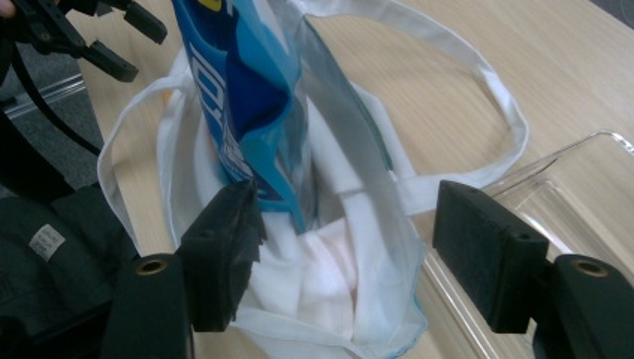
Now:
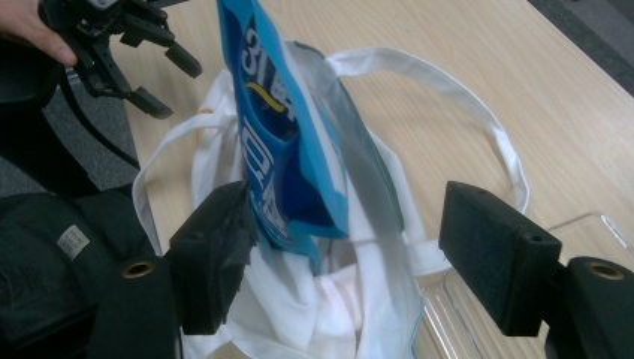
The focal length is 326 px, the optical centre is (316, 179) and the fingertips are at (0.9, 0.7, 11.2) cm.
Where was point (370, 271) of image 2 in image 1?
[360, 223]
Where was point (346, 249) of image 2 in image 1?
[332, 203]
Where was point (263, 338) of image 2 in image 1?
[246, 307]
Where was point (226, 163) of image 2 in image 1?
[192, 129]
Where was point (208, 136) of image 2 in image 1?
[173, 103]
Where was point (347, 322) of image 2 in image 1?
[340, 280]
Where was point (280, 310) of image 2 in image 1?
[260, 272]
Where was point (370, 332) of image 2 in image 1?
[366, 290]
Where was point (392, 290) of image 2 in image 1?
[388, 242]
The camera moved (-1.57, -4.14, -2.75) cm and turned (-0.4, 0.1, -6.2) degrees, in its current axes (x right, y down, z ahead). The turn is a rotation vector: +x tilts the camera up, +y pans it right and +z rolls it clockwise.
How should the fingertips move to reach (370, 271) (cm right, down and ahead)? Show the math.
Match in image 1: (360, 223)
Lens distortion: small
With the camera's turn undone = (360, 223) rotated by (0.4, -0.1, 6.2) degrees = (354, 225)
Disparity in y = 225 - 271 = -46 px
Pixels from centre = 225 - 179 = 46 px
Depth = (focal length · move down - pixels from centre · move ahead) / disparity = (326 · (-4.14) - 46 · (-2.75)) / (-46) = (-1349.64 - (-126.5)) / (-46) = -1223.14 / (-46) = 26.6 cm
Right of the camera = (x - centre x) · depth / focal length = (370 - 316) · 26.6 / 326 = 4.4 cm
Down from the camera = (y - centre y) · depth / focal length = (271 - 179) · 26.6 / 326 = 7.5 cm
Offset = (right, down, depth) - fingertips = (4.4, 7.5, 26.6) - (0.9, 0.7, 11.2) = (3.5, 6.8, 15.4) cm
Between the fingers? no
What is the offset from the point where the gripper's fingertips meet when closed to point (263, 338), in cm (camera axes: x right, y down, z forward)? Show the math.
Match in image 1: (246, 307)
Lens distortion: small
With the camera's turn undone = (246, 307) rotated by (0.4, -0.1, 6.2) degrees = (232, 296)
Disparity in y = 296 - 338 = -42 px
Pixels from centre = 296 - 179 = 117 px
Depth = (focal length · move down - pixels from centre · move ahead) / disparity = (326 · (-4.14) - 117 · (-2.75)) / (-42) = (-1349.64 - (-321.75)) / (-42) = -1027.89 / (-42) = 24.5 cm
Right of the camera ≈ -4.0 cm
Down from the camera ≈ 12.1 cm
Offset = (right, down, depth) - fingertips = (-4.0, 12.1, 24.5) - (0.9, 0.7, 11.2) = (-4.9, 11.4, 13.3) cm
Between the fingers? no
